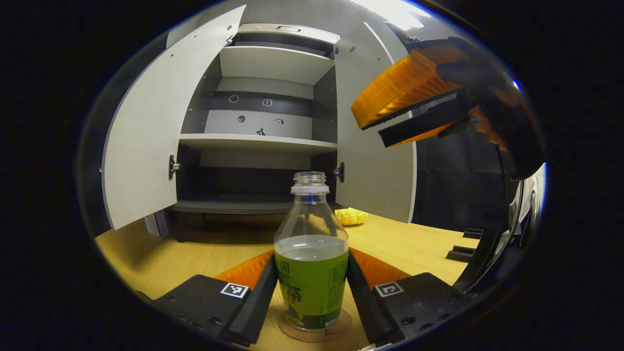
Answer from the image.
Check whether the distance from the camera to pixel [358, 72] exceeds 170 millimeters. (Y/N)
Y

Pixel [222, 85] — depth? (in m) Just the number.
0.548

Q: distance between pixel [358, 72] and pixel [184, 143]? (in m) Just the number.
0.562

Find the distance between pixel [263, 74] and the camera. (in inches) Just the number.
23.1

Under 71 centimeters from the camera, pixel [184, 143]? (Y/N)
Y

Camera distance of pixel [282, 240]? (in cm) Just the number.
11.0

